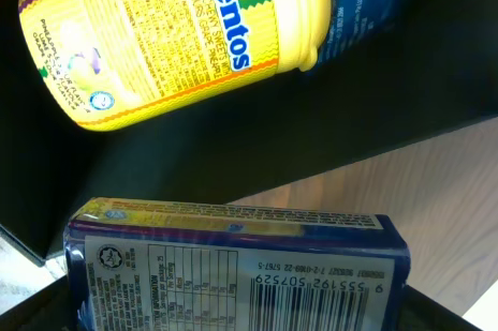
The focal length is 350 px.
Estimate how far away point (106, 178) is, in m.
0.14
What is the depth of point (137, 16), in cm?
9.6
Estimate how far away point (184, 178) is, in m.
0.13
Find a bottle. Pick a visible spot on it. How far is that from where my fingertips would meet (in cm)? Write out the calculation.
Where the fingertips would meet: pixel (219, 300), depth ≈ 9.5 cm
Bottle: pixel (143, 46), depth ≈ 10.1 cm
Ahead = object depth - fingertip depth = 10.1 - 9.5 = 0.6 cm
Right of the fingertips ≈ -2.2 cm
Down from the fingertips ≈ -7.2 cm
Straight-line distance = √(ahead² + right² + down²) = √(0.6² + (-2.2)² + (-7.2)²) = 7.6 cm
